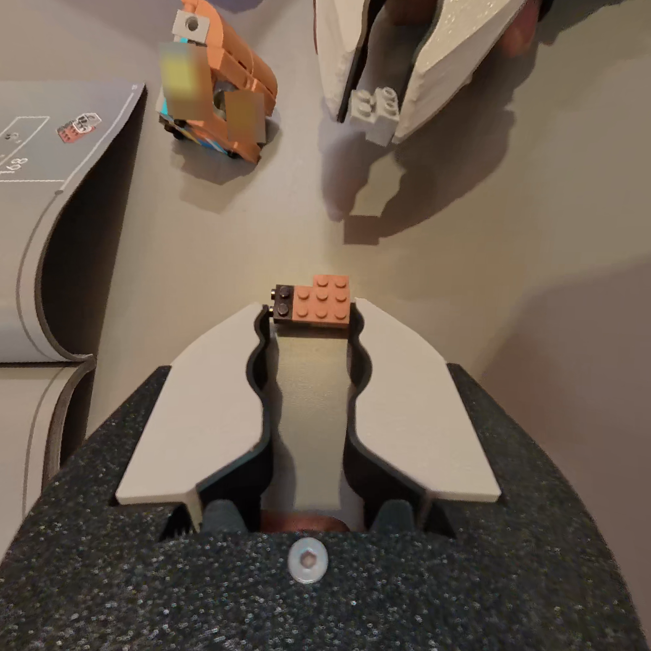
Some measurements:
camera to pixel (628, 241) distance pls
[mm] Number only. 173
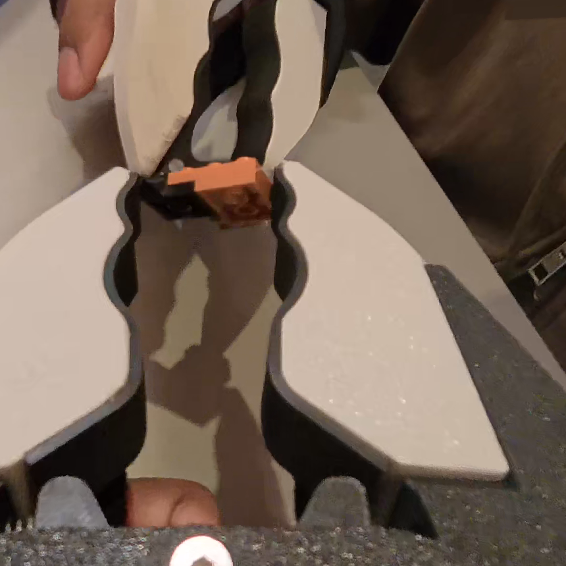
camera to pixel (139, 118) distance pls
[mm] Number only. 137
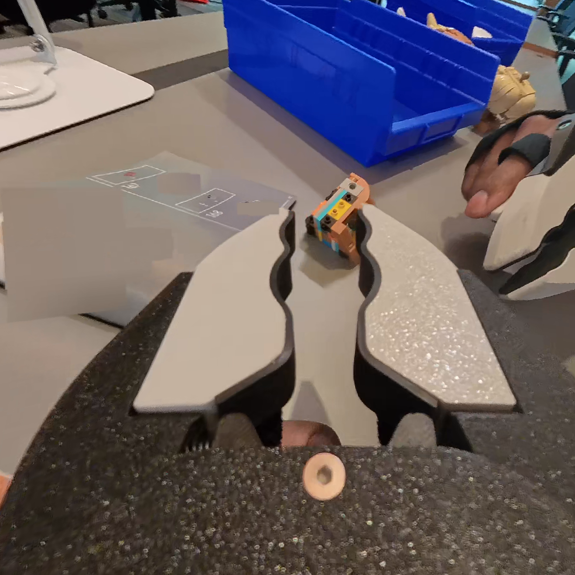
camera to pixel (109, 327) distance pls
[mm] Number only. 198
